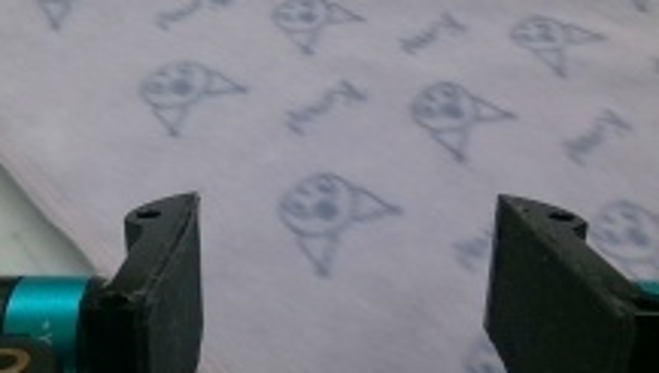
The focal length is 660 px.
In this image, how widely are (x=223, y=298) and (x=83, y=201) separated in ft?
0.158

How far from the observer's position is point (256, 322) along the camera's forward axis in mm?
155

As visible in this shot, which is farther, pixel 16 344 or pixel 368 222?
pixel 368 222

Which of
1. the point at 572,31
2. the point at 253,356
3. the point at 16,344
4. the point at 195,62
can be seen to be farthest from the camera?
the point at 572,31

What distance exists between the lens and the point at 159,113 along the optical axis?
196 mm

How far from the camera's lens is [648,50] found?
241mm

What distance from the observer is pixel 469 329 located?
160 mm

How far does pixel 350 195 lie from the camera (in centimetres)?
18.3

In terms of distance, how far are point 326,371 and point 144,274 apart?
81 mm

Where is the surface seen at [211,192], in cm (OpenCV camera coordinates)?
(-3.3, 0.2, 17.9)

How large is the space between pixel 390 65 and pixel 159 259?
0.501ft

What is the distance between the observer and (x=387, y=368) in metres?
0.151

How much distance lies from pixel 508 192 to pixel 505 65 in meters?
0.057

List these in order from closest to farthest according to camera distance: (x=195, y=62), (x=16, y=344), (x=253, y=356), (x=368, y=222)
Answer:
(x=16, y=344)
(x=253, y=356)
(x=368, y=222)
(x=195, y=62)

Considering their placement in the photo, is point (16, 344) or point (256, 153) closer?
point (16, 344)

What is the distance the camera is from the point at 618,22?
0.250 metres

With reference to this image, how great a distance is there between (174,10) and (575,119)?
0.451 ft

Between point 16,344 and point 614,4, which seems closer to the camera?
point 16,344

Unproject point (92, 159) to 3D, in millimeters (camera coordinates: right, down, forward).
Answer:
(-67, -8, 182)

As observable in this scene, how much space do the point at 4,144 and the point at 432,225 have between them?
0.122 metres

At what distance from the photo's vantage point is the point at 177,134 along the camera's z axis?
0.191m

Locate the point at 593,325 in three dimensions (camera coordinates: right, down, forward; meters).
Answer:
(0.030, 0.016, 0.077)

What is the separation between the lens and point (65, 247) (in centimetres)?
16.2
